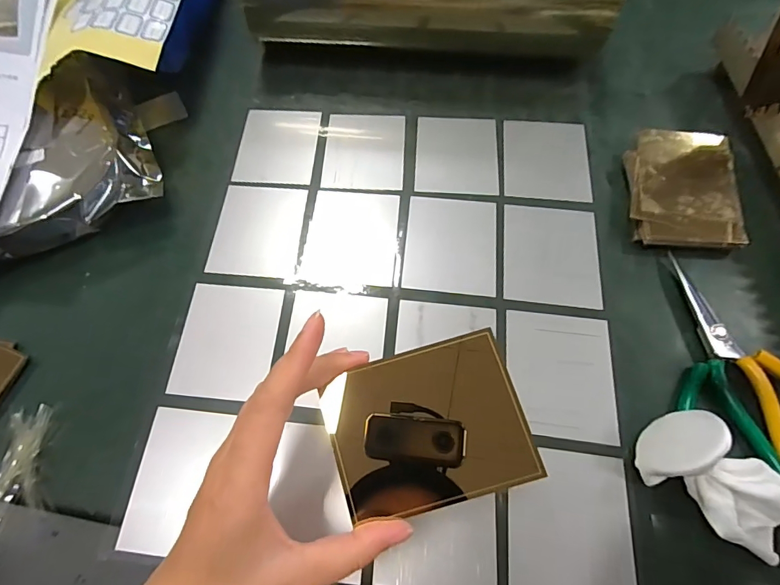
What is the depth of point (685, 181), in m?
0.380
